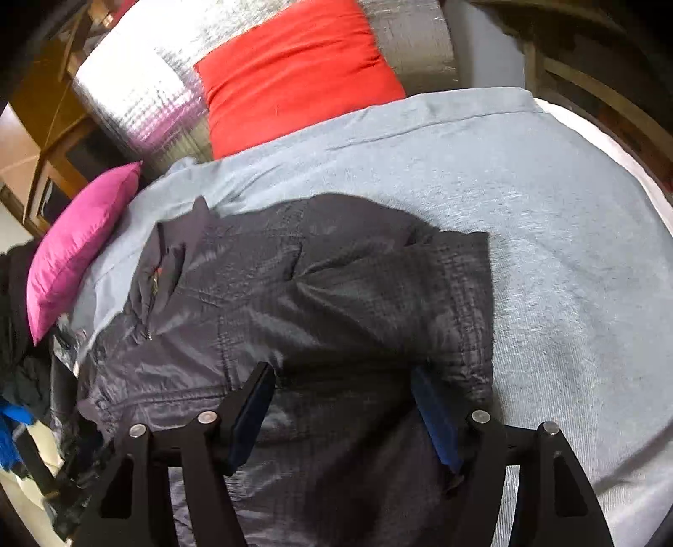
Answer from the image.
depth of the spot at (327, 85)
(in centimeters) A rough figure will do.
approximately 35 centimeters
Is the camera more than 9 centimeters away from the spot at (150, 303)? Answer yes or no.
yes
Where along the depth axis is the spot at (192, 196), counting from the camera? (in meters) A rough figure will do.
approximately 0.33 meters
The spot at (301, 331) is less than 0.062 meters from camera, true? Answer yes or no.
no
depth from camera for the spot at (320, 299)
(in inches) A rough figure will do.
approximately 5 inches
